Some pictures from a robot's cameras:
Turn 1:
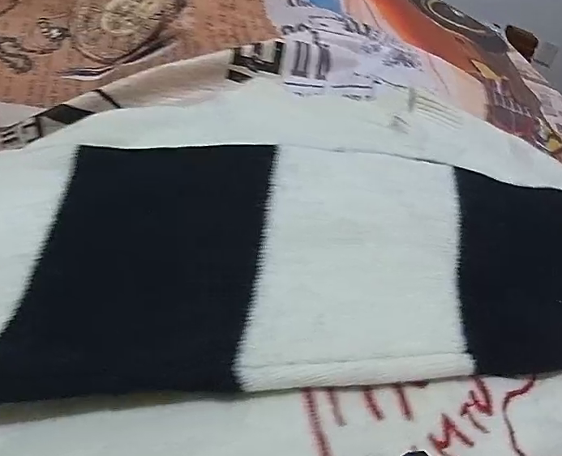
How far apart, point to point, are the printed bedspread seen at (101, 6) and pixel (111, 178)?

34.9 cm

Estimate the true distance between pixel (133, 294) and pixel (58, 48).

37.7 cm

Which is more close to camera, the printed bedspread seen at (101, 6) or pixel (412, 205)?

Pixel (412, 205)

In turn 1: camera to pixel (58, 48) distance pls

45.5 cm

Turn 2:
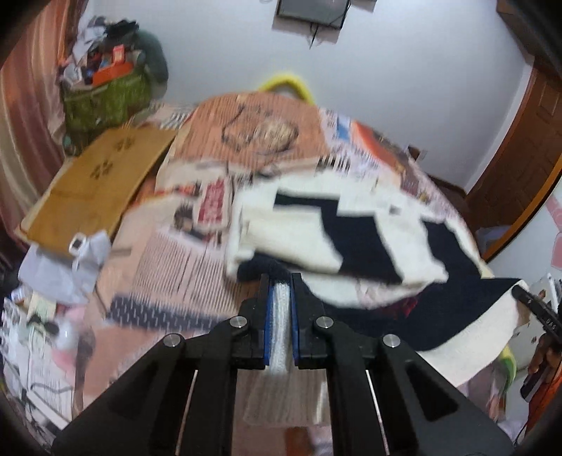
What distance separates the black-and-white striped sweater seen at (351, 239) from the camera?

28.9 cm

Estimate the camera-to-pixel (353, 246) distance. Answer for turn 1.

22.3 cm

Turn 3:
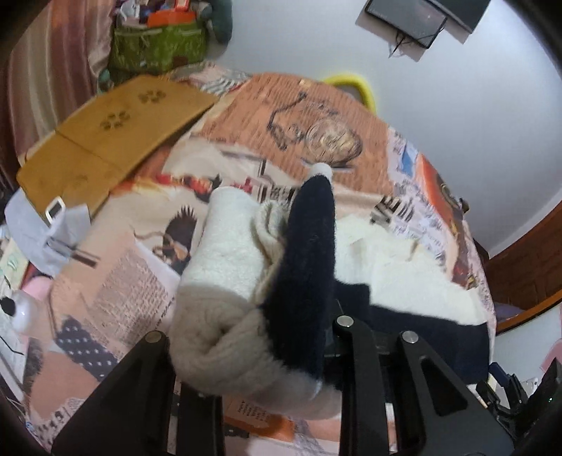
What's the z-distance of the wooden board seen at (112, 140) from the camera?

31.2 cm

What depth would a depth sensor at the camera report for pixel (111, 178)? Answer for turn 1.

23.3 cm

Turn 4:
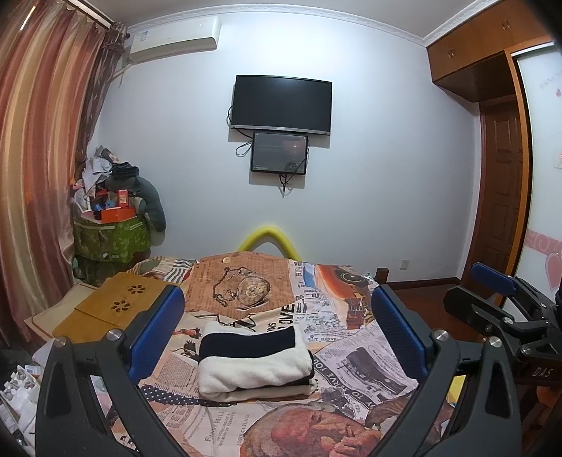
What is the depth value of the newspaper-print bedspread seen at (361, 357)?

44.0 cm

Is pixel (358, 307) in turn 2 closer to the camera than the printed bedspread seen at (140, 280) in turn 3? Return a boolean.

False

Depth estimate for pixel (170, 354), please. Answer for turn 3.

6.3 cm

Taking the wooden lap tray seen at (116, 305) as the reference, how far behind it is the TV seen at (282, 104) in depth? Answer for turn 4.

82.9 cm

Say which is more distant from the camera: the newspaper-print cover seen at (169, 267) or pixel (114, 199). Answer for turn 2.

Pixel (114, 199)

